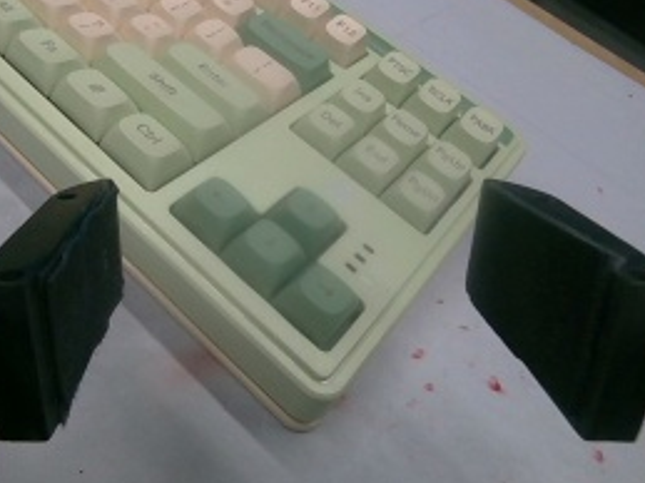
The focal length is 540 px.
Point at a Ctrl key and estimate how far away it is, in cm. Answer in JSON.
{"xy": [143, 143], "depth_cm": 15.6}
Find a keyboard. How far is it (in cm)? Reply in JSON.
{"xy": [163, 68], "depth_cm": 17.9}
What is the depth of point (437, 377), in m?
0.169
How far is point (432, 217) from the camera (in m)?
0.172
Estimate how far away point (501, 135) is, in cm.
21.5
